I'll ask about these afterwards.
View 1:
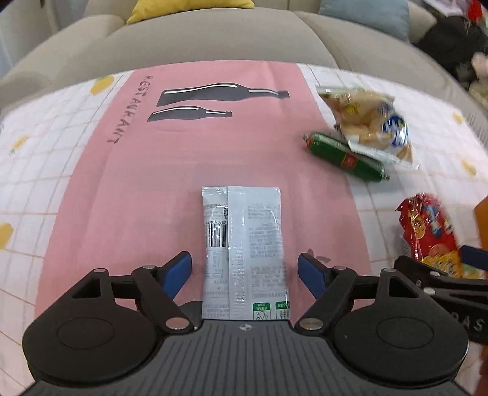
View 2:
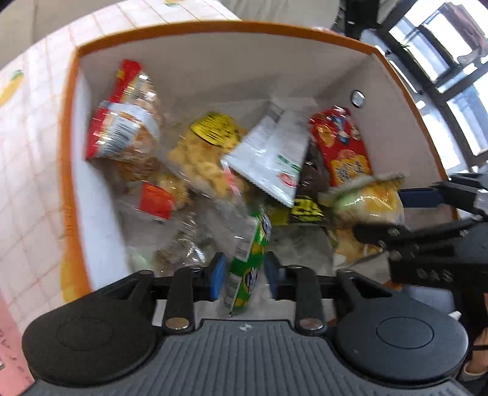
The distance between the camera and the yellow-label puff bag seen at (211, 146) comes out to 16 cm.
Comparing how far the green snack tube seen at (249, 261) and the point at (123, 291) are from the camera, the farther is the green snack tube seen at (249, 261).
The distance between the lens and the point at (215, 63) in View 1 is 33 cm.
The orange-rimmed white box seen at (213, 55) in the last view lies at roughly 15 cm from the camera.
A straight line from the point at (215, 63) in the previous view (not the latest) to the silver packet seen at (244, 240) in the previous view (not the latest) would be 32 cm long.
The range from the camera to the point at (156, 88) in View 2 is 17 cm.
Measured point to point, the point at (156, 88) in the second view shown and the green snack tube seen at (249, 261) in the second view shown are 16 cm apart.
